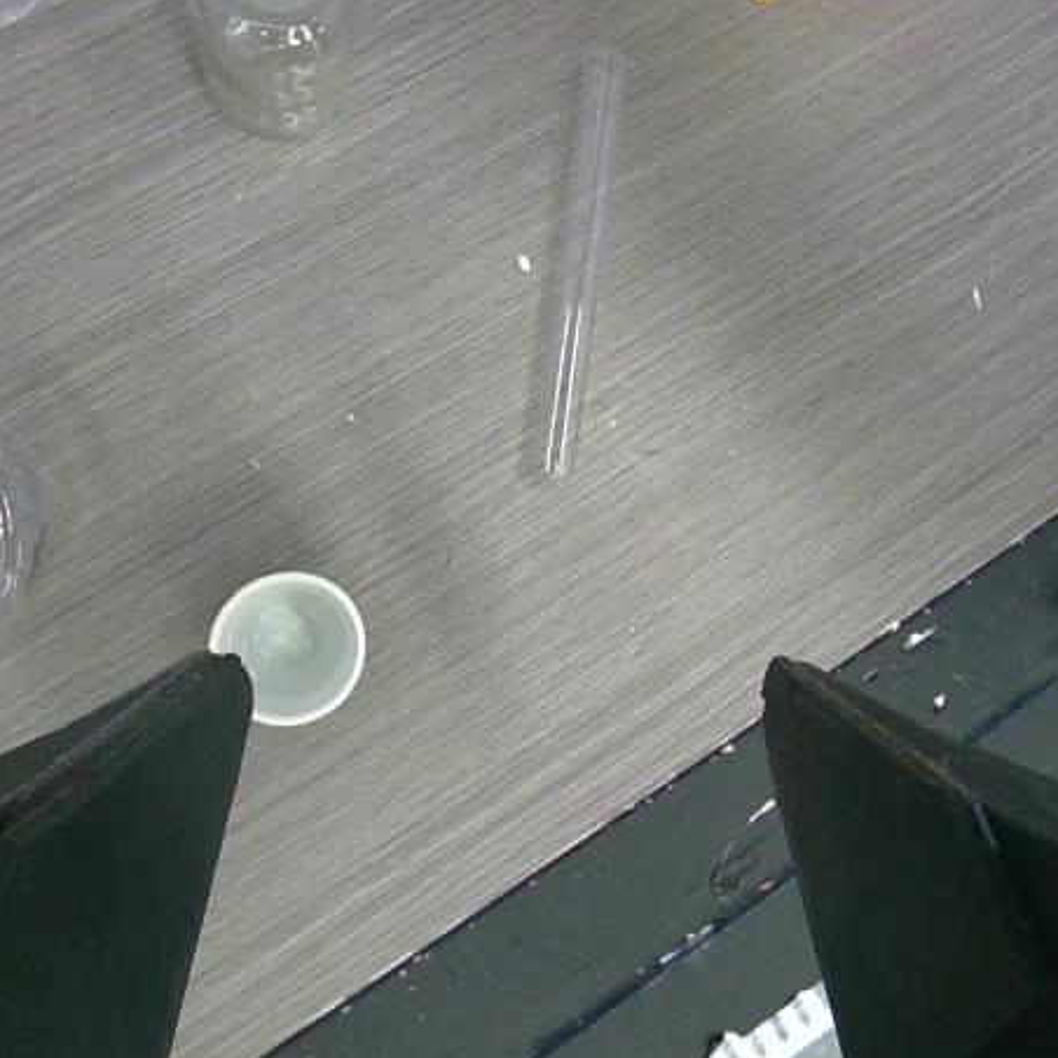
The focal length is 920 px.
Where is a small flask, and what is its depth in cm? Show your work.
Pixel: (275, 55)
Opposite edges: (204, 69), (347, 69)
Apparent size = 347 - 204 = 143 px
Physical size ≈ 4.1 cm
Depth = focal length × physical size / apparent size = 920 × 4.1 / 143 = 26.4 cm
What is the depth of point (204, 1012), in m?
0.308
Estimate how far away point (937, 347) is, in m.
0.361
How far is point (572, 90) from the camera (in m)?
0.317
